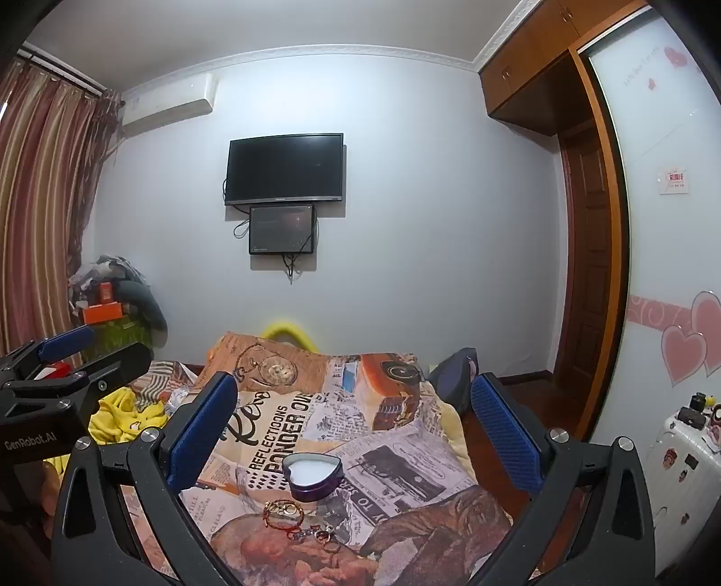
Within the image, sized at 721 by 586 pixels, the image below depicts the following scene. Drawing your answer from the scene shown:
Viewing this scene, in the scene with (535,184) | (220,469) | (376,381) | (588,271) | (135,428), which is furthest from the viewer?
(535,184)

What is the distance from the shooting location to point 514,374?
6.114 feet

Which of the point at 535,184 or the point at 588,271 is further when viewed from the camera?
the point at 535,184

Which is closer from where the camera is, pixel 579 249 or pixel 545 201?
pixel 579 249

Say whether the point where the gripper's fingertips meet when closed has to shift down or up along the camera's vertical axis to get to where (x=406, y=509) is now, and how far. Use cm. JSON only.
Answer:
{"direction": "down", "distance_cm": 26.6}

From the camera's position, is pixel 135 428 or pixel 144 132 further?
pixel 144 132

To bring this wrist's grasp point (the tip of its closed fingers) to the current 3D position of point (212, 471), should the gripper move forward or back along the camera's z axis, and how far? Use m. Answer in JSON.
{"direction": "forward", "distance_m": 0.219}

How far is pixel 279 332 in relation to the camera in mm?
1693

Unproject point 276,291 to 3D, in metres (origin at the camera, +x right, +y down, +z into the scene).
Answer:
(-0.466, -0.039, 1.684)

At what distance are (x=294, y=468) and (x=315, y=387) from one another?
436 millimetres

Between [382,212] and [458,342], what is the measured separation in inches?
39.22

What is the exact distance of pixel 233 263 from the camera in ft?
5.40

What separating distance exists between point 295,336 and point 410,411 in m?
1.15

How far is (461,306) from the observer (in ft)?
5.74

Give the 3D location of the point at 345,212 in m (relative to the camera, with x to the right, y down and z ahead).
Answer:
(-0.036, -0.517, 1.630)

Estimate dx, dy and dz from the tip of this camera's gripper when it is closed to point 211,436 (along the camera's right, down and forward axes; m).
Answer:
(-0.053, 0.015, -0.045)

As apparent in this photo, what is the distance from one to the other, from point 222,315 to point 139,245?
2.846ft

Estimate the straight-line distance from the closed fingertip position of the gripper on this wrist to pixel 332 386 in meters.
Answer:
0.79

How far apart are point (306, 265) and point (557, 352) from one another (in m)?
2.04

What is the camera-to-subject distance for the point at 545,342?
1837 mm

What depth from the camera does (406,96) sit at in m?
1.52

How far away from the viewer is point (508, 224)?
1.68m

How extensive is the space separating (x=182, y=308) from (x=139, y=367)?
1873 mm

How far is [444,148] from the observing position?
158.8cm

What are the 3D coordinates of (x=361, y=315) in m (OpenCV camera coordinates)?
(0.063, 0.108, 1.725)

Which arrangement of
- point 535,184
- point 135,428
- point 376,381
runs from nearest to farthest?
point 135,428 < point 376,381 < point 535,184

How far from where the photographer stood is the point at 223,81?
56.31 inches
